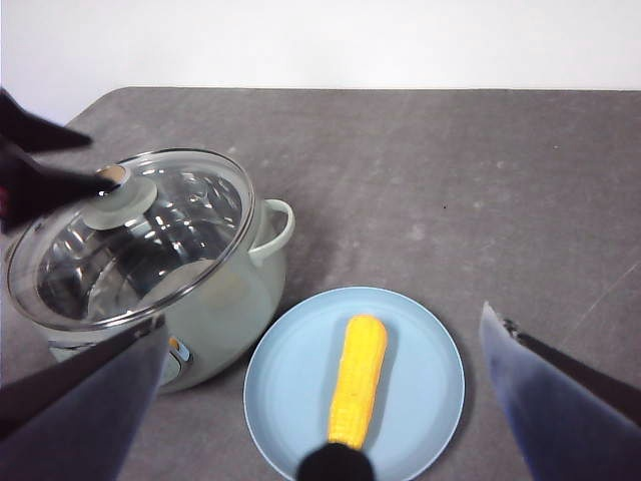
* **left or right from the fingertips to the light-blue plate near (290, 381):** left
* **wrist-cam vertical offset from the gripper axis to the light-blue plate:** down 0.21 meters
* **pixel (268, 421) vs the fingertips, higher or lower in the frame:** lower
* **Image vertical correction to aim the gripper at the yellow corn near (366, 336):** down
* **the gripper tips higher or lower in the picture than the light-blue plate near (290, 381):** higher
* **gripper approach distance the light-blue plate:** 0.24 meters
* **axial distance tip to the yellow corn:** 0.24 meters
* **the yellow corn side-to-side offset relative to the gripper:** right 0.04 meters
